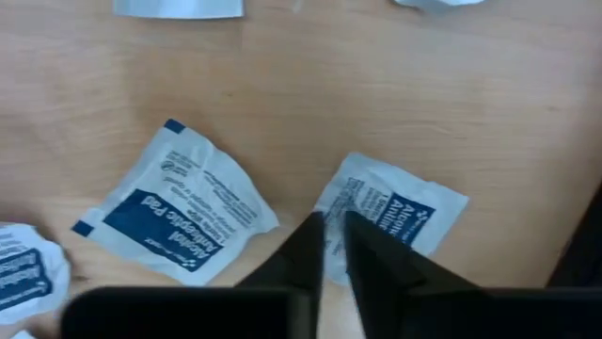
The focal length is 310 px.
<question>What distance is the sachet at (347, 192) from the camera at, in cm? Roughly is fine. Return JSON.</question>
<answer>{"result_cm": 11}</answer>
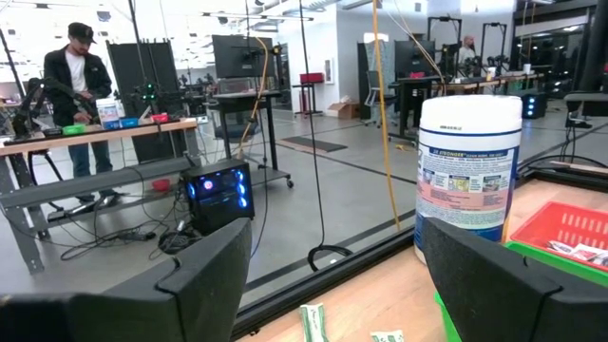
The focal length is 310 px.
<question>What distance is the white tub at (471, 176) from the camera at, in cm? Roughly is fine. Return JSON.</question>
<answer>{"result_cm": 33}</answer>
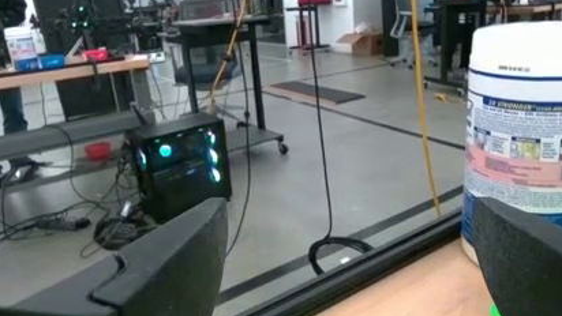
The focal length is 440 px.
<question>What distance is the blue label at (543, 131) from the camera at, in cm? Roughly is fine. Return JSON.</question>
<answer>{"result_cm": 31}</answer>
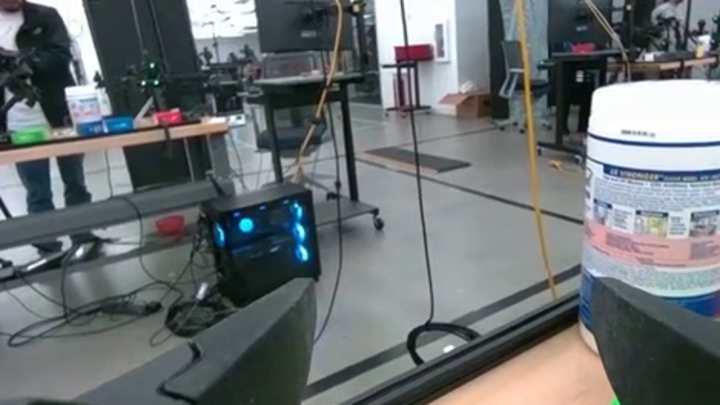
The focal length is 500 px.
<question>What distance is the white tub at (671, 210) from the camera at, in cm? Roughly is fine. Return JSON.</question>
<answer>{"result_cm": 31}</answer>
